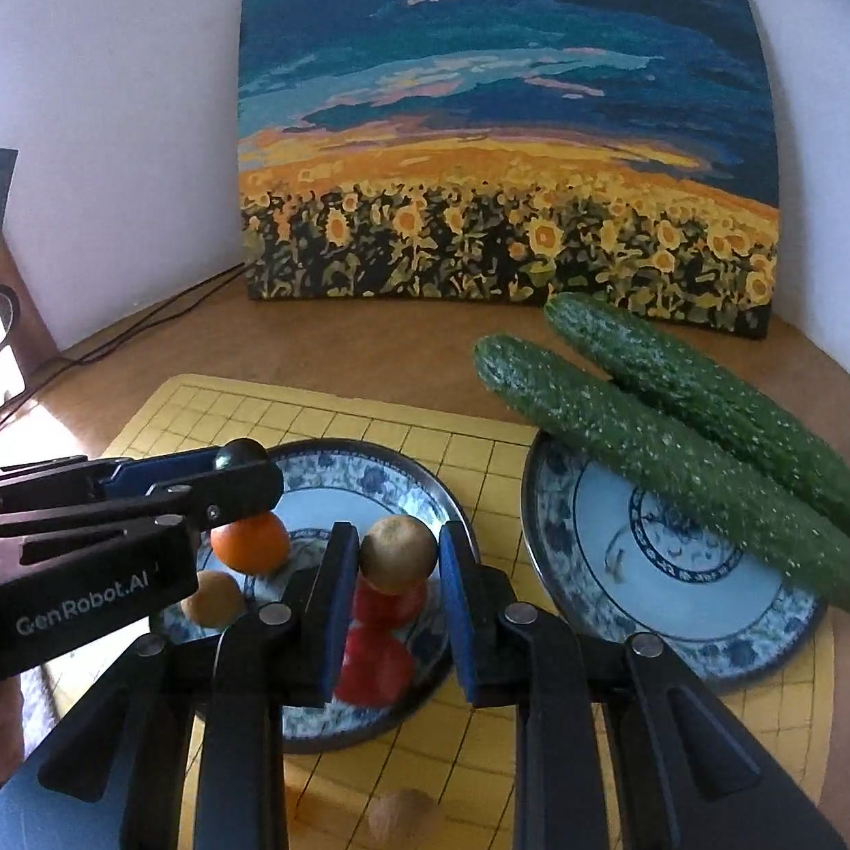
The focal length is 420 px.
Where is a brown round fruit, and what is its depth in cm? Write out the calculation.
Location: (398, 554)
Edge pixels: (378, 520), (415, 584)
Apparent size = sqrt((415 - 378)^2 + (584 - 520)^2) = 74 px
Real size ≈ 2.2 cm
Depth = focal length * real size / apparent size = 420 * 2.2 / 74 = 12.5 cm
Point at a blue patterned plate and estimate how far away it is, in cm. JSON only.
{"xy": [621, 563], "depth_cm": 15.6}
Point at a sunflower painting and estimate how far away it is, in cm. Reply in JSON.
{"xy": [522, 136], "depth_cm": 25.7}
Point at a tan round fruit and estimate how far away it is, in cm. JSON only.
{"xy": [215, 604], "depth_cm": 14.6}
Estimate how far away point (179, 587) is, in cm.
7.9
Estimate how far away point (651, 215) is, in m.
0.255
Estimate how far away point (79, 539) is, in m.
0.068
